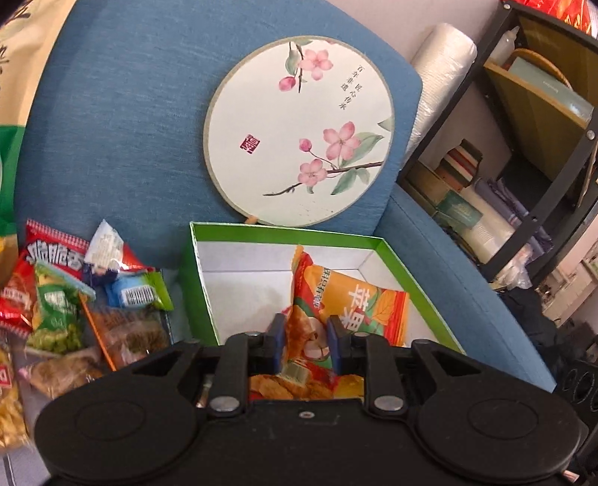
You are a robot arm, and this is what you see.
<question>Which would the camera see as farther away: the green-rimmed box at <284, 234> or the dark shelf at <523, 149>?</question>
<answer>It would be the dark shelf.</answer>
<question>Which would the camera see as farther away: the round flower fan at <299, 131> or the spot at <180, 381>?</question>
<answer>It would be the round flower fan at <299, 131>.</answer>
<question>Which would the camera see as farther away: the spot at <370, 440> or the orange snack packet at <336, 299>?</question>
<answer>It would be the orange snack packet at <336, 299>.</answer>
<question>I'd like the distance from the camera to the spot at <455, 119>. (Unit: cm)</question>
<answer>Close to 48.8 cm.</answer>
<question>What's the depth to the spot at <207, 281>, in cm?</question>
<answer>The spot at <207, 281> sits about 28.0 cm away.</answer>
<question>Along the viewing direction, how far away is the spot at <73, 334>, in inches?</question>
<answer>That's 4.9 in.</answer>
